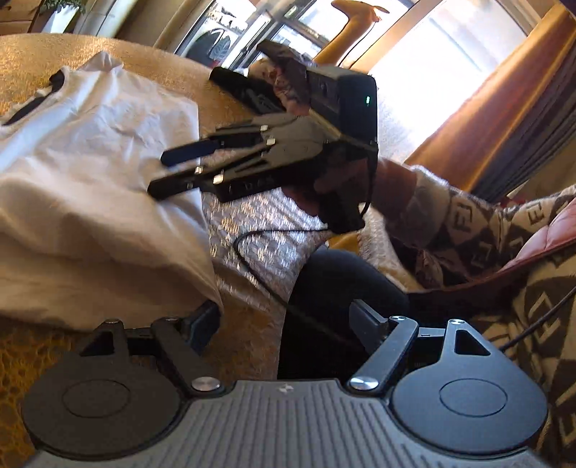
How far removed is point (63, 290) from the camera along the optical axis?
0.351ft

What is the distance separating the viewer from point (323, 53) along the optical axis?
1006 mm

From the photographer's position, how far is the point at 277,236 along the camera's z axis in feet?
0.983

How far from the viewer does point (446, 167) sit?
1158 mm

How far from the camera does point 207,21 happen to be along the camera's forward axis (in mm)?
1355

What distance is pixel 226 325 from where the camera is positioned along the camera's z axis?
17.5 centimetres

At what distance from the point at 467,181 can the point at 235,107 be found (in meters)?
1.174

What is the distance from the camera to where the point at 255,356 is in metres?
0.170

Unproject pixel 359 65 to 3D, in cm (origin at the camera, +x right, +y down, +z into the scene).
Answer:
(39.6, -91.8, 117.4)

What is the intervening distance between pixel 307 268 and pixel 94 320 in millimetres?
228

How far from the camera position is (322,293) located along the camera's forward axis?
277mm

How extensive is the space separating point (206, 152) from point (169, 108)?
0.167 m

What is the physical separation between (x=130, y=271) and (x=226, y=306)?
0.073 metres

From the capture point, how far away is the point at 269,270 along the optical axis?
0.820ft

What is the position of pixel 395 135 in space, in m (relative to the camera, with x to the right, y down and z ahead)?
(0.795, -0.740, 1.712)

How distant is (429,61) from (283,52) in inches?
73.78

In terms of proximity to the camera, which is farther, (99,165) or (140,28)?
(140,28)

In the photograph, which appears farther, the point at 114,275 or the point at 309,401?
the point at 114,275

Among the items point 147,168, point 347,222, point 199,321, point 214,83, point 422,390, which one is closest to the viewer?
point 422,390

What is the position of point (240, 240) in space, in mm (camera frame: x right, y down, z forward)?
(-42, 2, 251)

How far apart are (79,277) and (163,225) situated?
7.4cm

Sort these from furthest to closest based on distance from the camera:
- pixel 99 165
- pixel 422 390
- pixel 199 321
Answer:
pixel 99 165, pixel 199 321, pixel 422 390

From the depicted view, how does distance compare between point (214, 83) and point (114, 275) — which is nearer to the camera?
point (114, 275)
